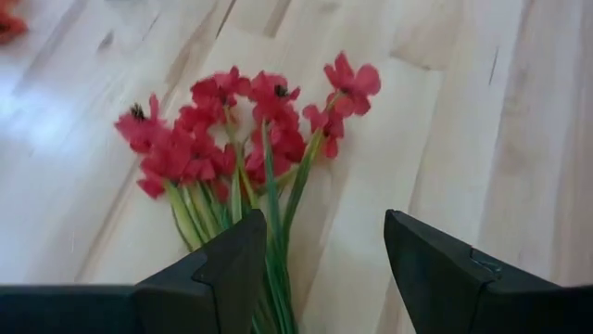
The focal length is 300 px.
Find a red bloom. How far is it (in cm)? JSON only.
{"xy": [359, 84], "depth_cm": 16.6}
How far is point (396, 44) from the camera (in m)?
0.23
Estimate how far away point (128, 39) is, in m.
0.24
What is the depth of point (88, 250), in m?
0.19
